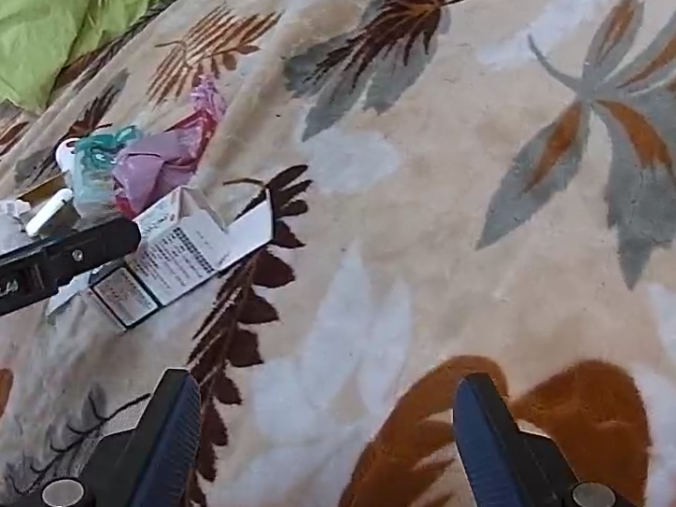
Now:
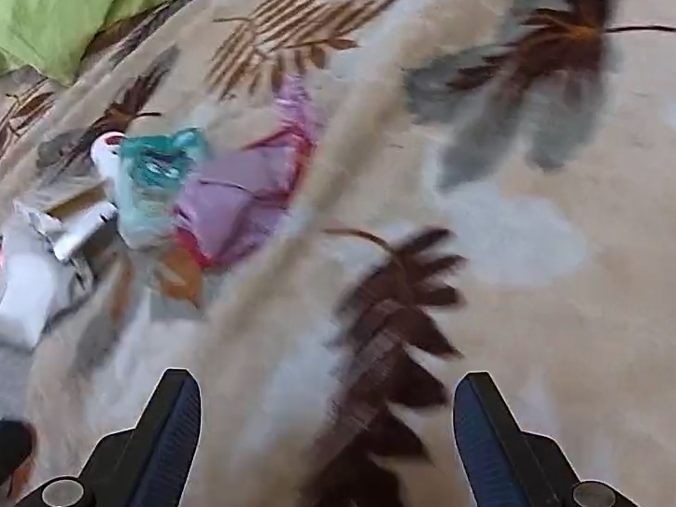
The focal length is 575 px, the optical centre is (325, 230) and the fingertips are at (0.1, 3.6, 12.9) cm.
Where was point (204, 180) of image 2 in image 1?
[131, 153]
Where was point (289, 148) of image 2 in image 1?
[198, 128]
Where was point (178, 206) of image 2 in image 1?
[115, 178]
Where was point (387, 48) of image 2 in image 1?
[273, 44]
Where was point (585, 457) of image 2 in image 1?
[389, 298]
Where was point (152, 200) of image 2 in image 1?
[98, 179]
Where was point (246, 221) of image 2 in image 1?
[162, 181]
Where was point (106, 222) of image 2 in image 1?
[65, 203]
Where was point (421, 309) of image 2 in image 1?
[281, 220]
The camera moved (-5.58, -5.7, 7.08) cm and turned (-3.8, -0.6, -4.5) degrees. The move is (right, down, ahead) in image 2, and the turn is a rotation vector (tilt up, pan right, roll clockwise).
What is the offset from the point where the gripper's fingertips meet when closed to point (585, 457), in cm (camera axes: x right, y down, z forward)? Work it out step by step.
In image 1: (389, 298)
Lens distortion: too large to triangulate
Estimated depth ≈ 15.7 cm
Right of the camera ≈ 8.2 cm
Down from the camera ≈ 7.1 cm
From the fingertips = (right, down, depth) - fingertips = (8.2, 7.1, 15.7) - (0.1, 3.6, 12.9) = (8.1, 3.5, 2.8) cm
Between the fingers? no
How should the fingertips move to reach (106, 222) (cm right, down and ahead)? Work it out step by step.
In image 1: (65, 203)
Lens distortion: noticeable, but triangulation still works here
With the camera's turn undone = (65, 203) rotated by (3.8, 0.6, 4.5) degrees = (75, 145)
Disparity in y = 145 - 222 = -77 px
Pixels from centre = 145 - 230 = -85 px
Depth = (focal length · move down - pixels from centre · move ahead) / disparity = (575 · (-5.7) - (-85) · 7.08) / (-77) = (-3277.5 - (-601.8)) / (-77) = -2675.7 / (-77) = 34.7 cm
Right of the camera ≈ -13.9 cm
Down from the camera ≈ -0.5 cm
From the fingertips = (right, down, depth) - fingertips = (-13.9, -0.5, 34.7) - (0.1, 3.6, 12.9) = (-14.0, -4.1, 21.8) cm
Between the fingers? no
